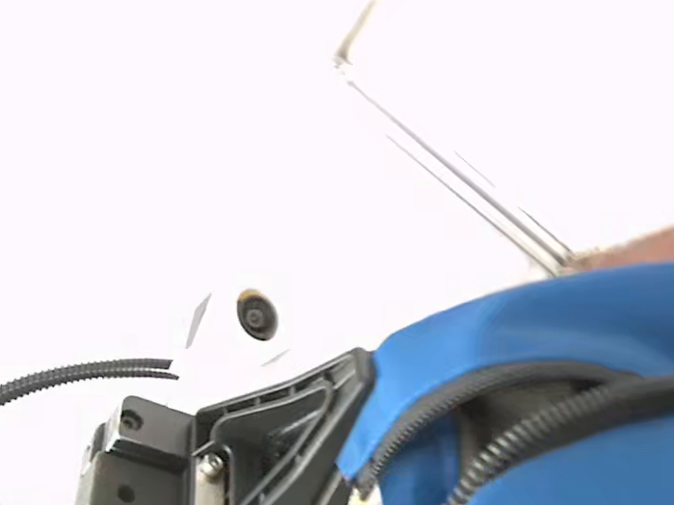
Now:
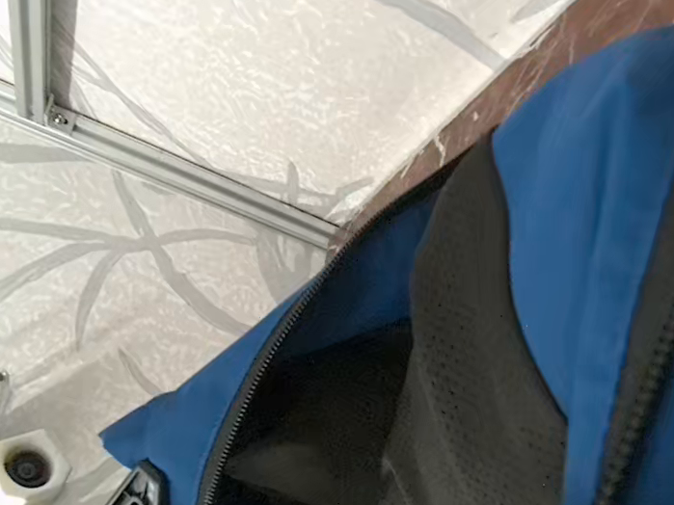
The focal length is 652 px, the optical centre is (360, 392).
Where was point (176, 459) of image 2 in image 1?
moved
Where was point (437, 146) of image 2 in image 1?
out of view
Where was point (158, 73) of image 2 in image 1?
[470, 46]
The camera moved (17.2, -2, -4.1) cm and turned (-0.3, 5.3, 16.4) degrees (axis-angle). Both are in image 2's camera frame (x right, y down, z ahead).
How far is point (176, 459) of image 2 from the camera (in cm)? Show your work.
Match in image 1: it moved, so can't triangulate
Estimated depth ≈ 24.6 cm
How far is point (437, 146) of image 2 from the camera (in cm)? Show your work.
Match in image 1: out of view, so can't triangulate
Estimated depth ≈ 63.1 cm
